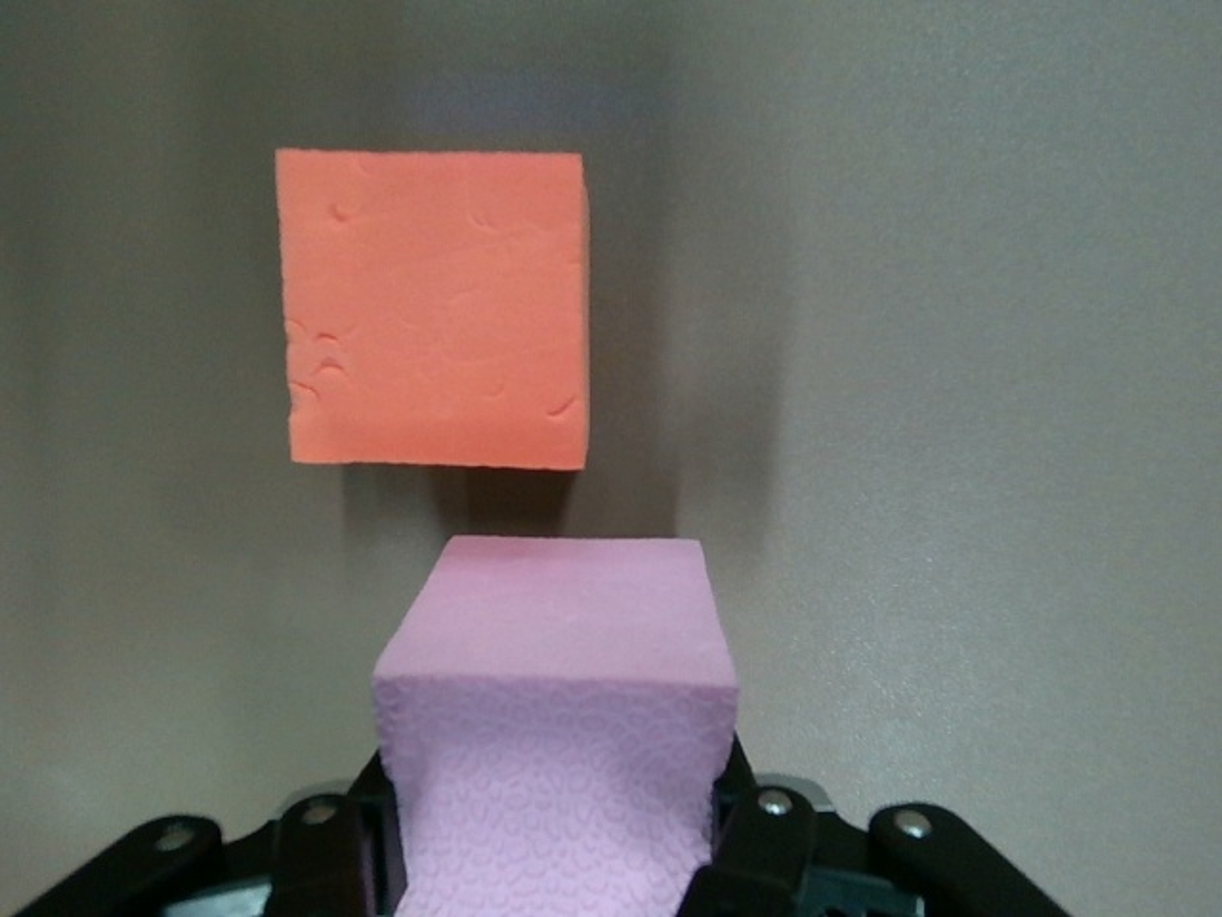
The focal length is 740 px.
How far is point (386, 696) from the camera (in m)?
0.12
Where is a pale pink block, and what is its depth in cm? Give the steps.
Pixel: (558, 688)
Opposite edges: (379, 726), (732, 726)
Size in pixels = 732 − 379 = 353 px
Actual size ≈ 5.8 cm
Depth = focal length × actual size / size in pixels = 740 × 5.8 / 353 = 12.2 cm
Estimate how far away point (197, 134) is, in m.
0.21
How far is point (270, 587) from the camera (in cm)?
22.7
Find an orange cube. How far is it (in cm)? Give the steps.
Pixel: (434, 266)
Opposite edges: (432, 153), (432, 463)
Size in pixels = 463 − 153 = 310 px
Actual size ≈ 6.2 cm
Depth = focal length × actual size / size in pixels = 740 × 6.2 / 310 = 14.8 cm
